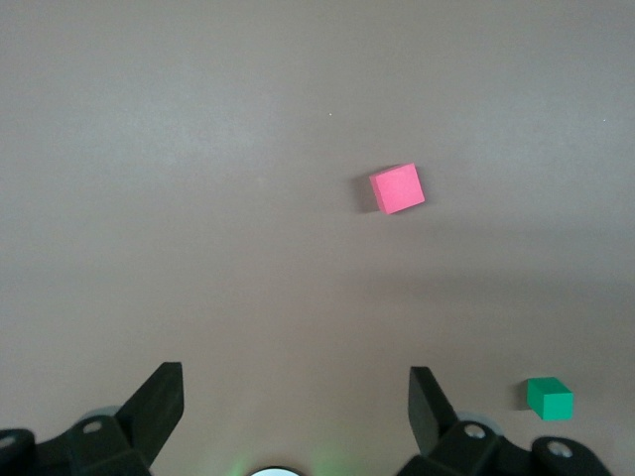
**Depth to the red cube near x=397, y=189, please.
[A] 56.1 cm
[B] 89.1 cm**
A

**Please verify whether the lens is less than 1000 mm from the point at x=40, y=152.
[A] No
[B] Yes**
B

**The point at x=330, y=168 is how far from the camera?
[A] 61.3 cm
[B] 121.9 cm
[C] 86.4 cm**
A

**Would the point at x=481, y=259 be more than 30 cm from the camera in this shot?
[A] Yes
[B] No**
A

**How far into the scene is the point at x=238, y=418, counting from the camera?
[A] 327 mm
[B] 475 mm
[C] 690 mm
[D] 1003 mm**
C

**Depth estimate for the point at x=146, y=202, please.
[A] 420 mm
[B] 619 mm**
B

